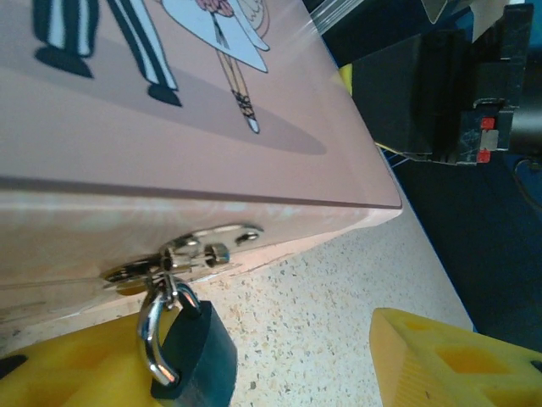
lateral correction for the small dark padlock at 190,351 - left
